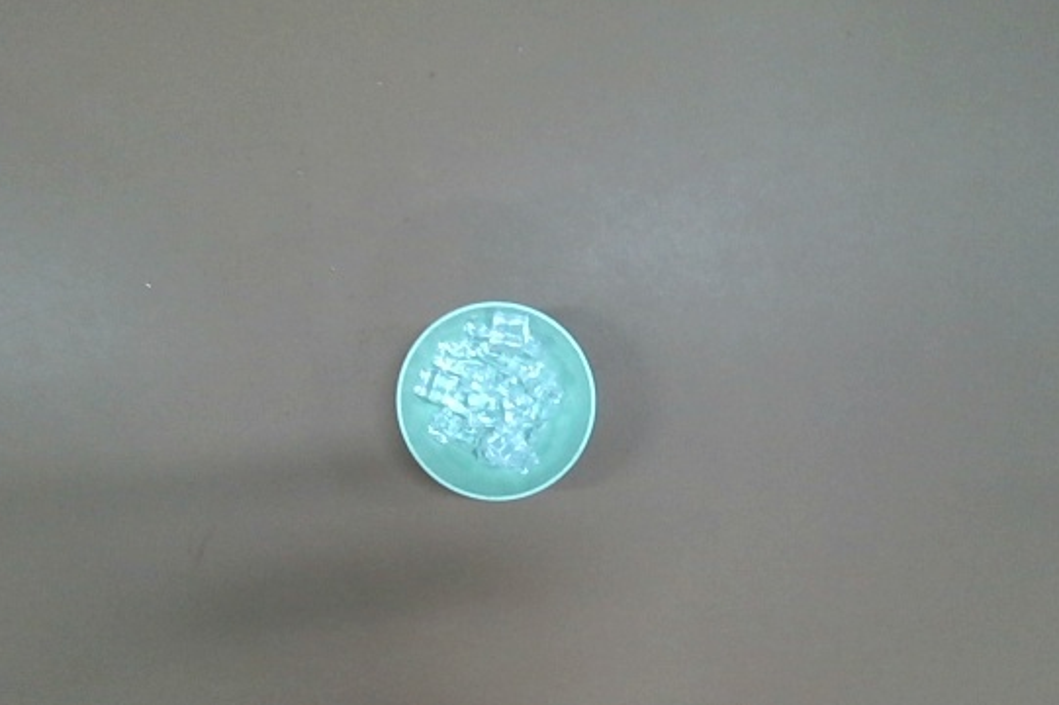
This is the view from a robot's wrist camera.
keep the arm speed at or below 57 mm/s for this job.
Does the thing located at <486, 394> measure less than 1.7 inches from side to side? Yes or no? -> No.
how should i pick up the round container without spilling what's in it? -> grip it gently by the rim and keep it level as you lift.
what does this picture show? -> a pale green round bowl filled with small clear, shiny pieces sits on a plain brownish-grey surface.
How far is the thing located at <486, 394> from where the picture was taken? Roughly is fine. -> It's roughly 21 inches from the lens.
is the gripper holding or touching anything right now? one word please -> nothing
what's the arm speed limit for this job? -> 57 mm/s
